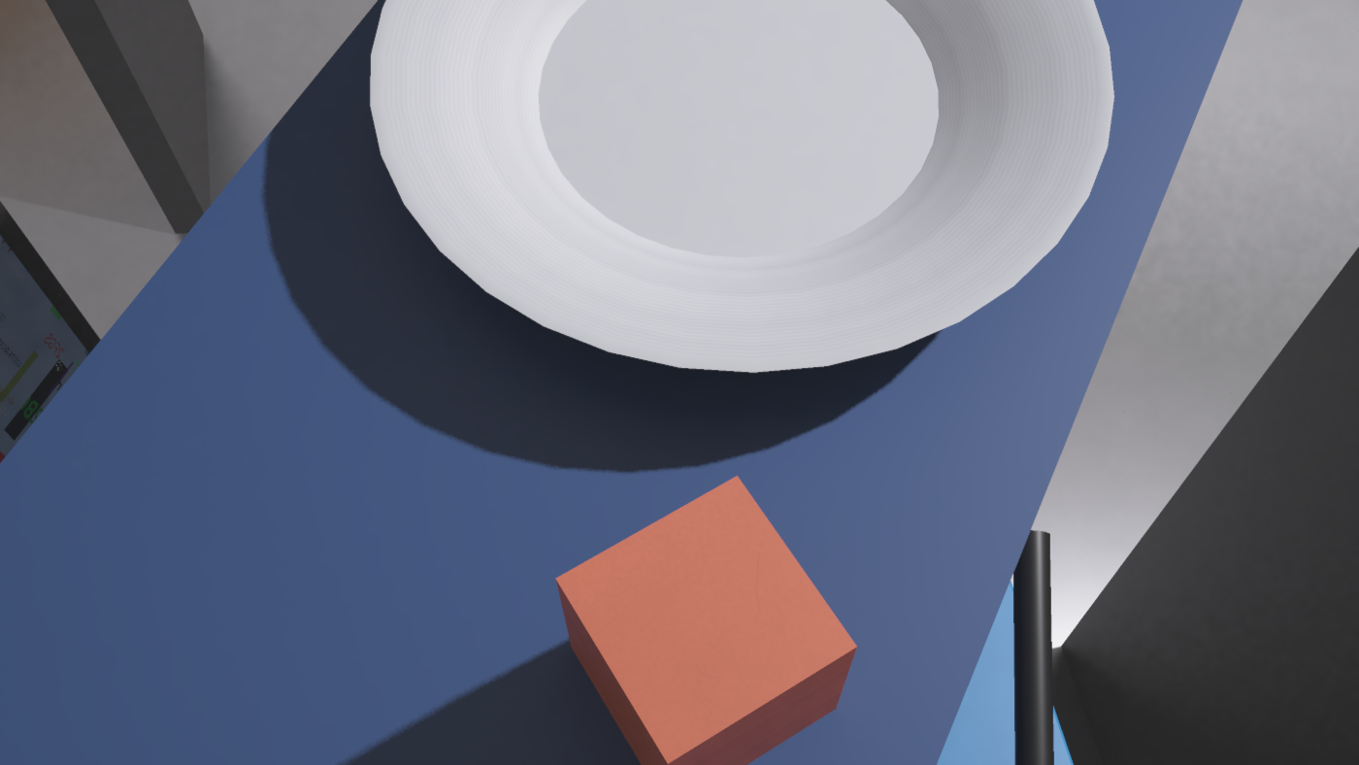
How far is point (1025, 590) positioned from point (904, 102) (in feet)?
1.80

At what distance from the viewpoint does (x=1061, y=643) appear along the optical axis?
1.85 m

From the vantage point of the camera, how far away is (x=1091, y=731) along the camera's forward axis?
5.882 feet

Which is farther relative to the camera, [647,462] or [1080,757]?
[1080,757]

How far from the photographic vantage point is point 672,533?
0.727 ft

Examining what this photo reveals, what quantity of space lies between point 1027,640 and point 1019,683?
0.03 meters

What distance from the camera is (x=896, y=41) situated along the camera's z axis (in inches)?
12.34

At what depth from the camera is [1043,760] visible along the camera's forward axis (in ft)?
2.51

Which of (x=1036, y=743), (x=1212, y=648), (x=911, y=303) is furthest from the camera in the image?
(x=1212, y=648)

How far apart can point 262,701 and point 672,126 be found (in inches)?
5.75

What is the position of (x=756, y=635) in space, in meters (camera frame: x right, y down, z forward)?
(0.012, 0.039, 0.213)

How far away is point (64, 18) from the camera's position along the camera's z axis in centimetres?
177.2

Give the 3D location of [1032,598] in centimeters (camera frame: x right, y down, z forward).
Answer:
(20.5, 12.5, 79.5)

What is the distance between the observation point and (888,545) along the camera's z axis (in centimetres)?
25.7

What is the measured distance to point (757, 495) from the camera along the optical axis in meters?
0.26

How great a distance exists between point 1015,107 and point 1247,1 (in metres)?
2.40

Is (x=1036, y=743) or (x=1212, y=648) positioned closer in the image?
(x=1036, y=743)

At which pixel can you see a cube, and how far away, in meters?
[706, 635], 0.213 meters
